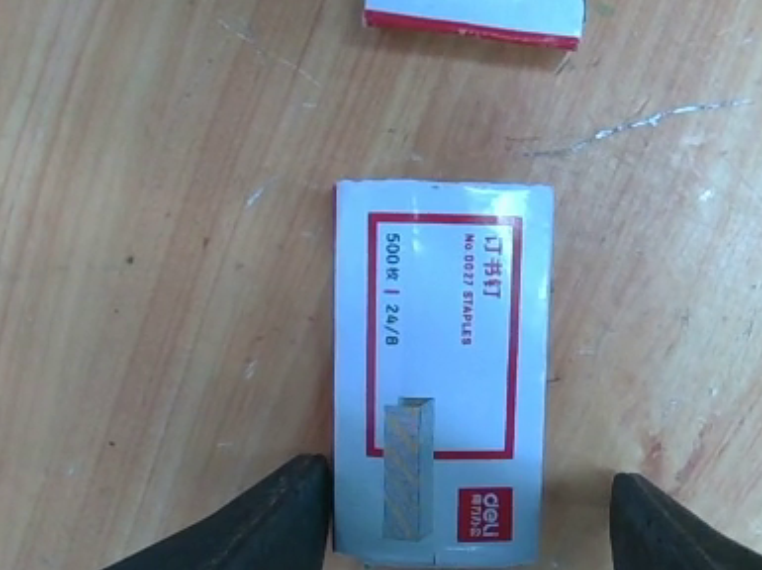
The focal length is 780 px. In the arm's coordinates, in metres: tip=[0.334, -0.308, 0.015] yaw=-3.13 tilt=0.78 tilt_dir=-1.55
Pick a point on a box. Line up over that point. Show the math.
Box: pixel (444, 262)
Going straight down, the gripper lands at: (467, 483)
Gap right in the picture ~ -0.005 m
Gap up in the picture ~ 0.041 m
Picture right, in the arm's axes = (cos(yaw), sin(yaw)) = (cos(-3.13), sin(-3.13)) = (-1.000, -0.012)
Picture up, in the arm's axes = (-sin(yaw), cos(yaw)) = (0.012, -1.000)
Move = gap right * picture right + gap up * picture up = -0.005 * (-1.000, -0.012) + 0.041 * (0.012, -1.000) = (0.005, -0.041) m
New position = tip + move = (0.334, -0.308) + (0.005, -0.041) = (0.339, -0.349) m
Distance to move = sqrt(0.005**2 + (-0.041)**2) = 0.041 m
Lined up already (within 0.02 m)? 0.041 >= 0.02, so no
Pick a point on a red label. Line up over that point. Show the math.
Red label: pixel (483, 507)
Going straight down, the gripper lands at: (467, 483)
Gap right in the picture ~ 0.003 m
Gap up in the picture ~ -0.002 m
Picture right, in the arm's axes = (cos(yaw), sin(yaw)) = (cos(-3.13), sin(-3.13)) = (-1.000, -0.012)
Picture up, in the arm's axes = (-sin(yaw), cos(yaw)) = (0.012, -1.000)
Move = gap right * picture right + gap up * picture up = 0.003 * (-1.000, -0.012) + (-0.002) * (0.012, -1.000) = (-0.003, 0.002) m
New position = tip + move = (0.334, -0.308) + (-0.003, 0.002) = (0.331, -0.306) m
Distance to move = sqrt((-0.003)**2 + 0.002**2) = 0.004 m
Lined up already (within 0.02 m)? 0.004 < 0.02, so yes
